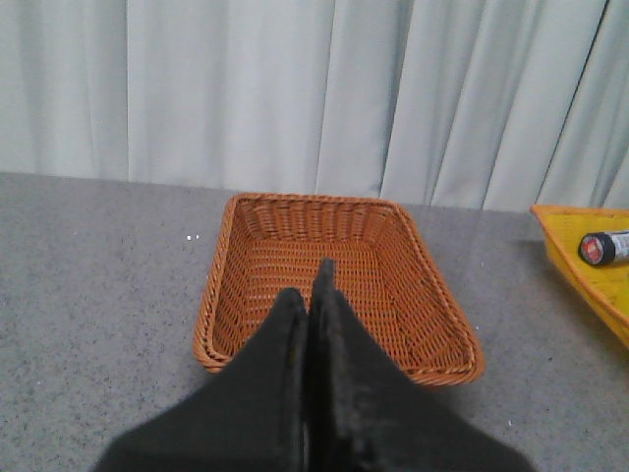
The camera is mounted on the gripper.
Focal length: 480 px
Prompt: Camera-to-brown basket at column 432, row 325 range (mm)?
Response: That's 477 mm.

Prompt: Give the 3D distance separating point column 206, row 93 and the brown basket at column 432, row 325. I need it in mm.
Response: Best guess: 501 mm.

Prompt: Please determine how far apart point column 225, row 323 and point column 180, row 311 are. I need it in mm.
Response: Roughly 88 mm in a straight line.

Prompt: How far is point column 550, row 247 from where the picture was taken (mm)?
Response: Around 660 mm.

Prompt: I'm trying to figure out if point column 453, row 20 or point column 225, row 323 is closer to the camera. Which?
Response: Point column 225, row 323 is in front.

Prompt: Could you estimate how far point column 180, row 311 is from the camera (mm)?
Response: I'd say 525 mm.

